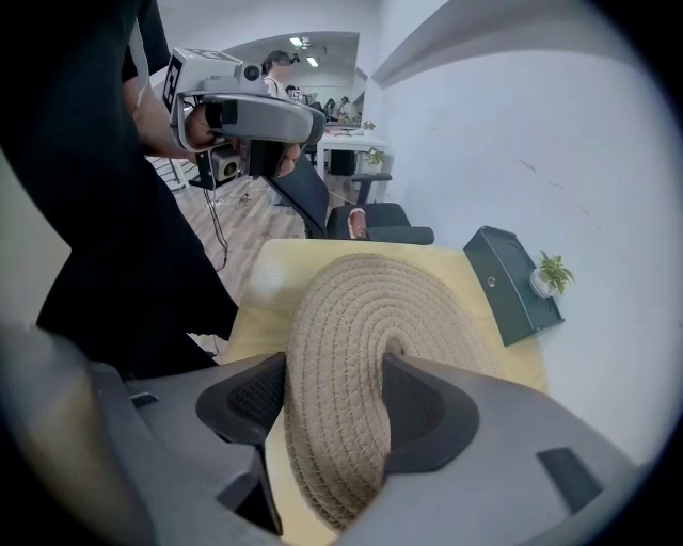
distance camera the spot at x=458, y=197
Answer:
It's 49.3 cm away.
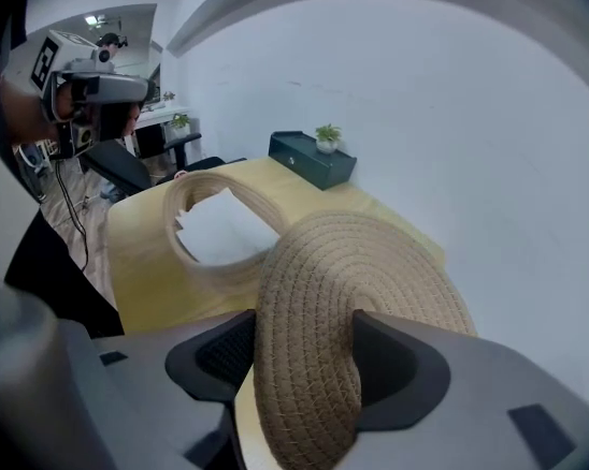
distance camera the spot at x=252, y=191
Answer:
It's 24.6 cm away.
